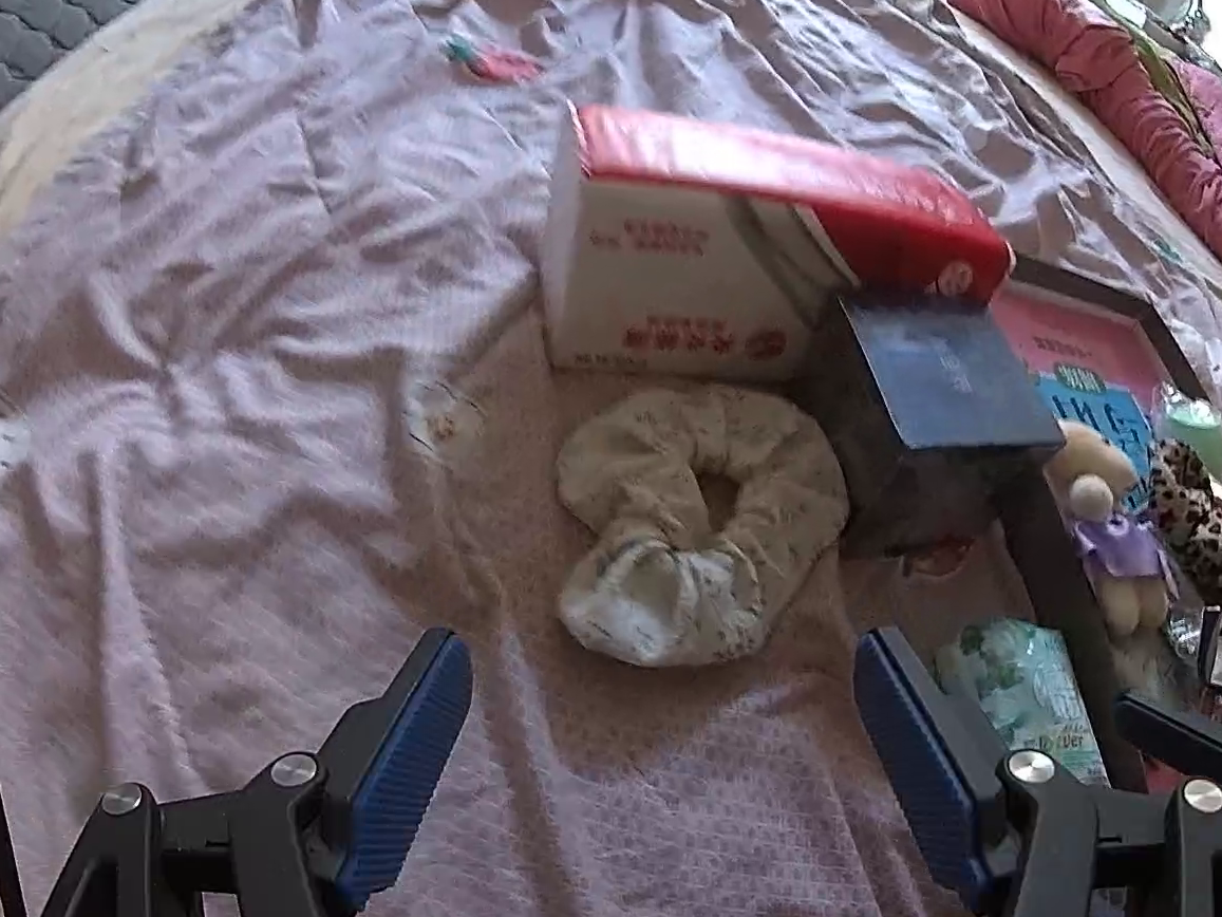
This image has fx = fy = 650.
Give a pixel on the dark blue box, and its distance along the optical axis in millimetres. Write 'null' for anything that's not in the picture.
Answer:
(939,424), 190 millimeters
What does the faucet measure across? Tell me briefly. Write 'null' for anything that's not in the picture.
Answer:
null
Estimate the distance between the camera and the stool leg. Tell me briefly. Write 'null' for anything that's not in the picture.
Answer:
null
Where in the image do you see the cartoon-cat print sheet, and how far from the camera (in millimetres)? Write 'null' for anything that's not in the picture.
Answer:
null
